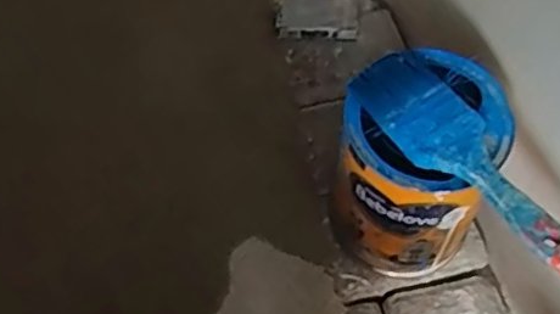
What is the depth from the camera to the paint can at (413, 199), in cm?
58.7
